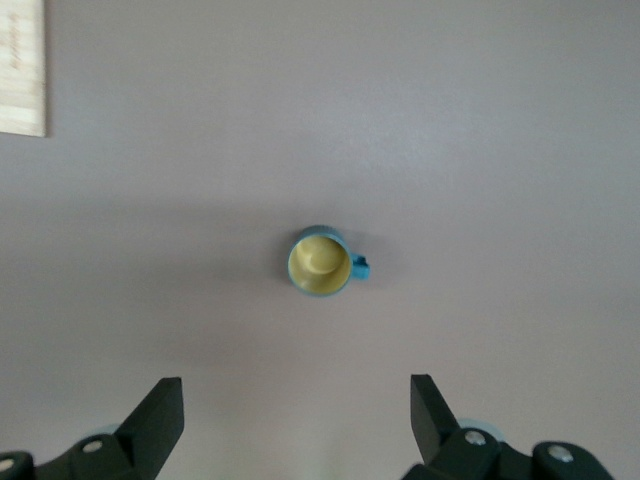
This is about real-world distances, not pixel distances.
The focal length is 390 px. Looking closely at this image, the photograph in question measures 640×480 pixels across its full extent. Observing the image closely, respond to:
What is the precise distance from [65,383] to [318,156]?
1.785ft

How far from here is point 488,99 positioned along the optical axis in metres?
0.530

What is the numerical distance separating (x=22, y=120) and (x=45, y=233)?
0.531 feet

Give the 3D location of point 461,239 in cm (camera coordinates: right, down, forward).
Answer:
(20.4, -0.3, 56.7)

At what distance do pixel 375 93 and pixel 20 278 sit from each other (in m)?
0.600

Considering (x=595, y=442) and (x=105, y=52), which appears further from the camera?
(x=595, y=442)

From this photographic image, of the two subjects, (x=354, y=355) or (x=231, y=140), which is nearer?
(x=231, y=140)

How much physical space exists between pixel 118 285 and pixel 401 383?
46.5 centimetres

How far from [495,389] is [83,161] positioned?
714 millimetres

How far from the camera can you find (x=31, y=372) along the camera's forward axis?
617mm

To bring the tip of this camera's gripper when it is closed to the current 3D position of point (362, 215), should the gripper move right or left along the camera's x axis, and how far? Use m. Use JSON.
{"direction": "right", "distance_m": 0.069}

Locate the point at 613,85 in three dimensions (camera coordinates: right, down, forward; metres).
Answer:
(0.397, -0.213, 0.524)

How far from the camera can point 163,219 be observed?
0.569 metres

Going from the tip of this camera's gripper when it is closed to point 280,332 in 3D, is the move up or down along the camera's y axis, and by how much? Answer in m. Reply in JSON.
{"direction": "down", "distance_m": 0.081}

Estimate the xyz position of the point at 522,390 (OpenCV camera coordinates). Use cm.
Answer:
(31.7, 23.6, 60.8)

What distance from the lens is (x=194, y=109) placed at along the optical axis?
0.540 meters

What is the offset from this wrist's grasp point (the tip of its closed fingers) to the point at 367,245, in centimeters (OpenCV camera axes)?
(7.7, -5.4, 40.7)

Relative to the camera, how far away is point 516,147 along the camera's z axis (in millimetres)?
541

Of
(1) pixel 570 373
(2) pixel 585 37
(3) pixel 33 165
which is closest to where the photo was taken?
(2) pixel 585 37

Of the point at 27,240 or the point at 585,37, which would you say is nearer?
the point at 585,37

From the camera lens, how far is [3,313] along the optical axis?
1.966 ft

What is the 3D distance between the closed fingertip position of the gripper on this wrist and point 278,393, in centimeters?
49.2

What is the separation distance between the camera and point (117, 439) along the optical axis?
0.112 m

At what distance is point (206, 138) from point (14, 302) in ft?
1.309

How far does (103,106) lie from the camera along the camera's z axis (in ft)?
1.774

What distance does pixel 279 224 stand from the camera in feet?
1.862

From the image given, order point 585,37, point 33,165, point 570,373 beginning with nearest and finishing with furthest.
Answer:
point 585,37 < point 33,165 < point 570,373
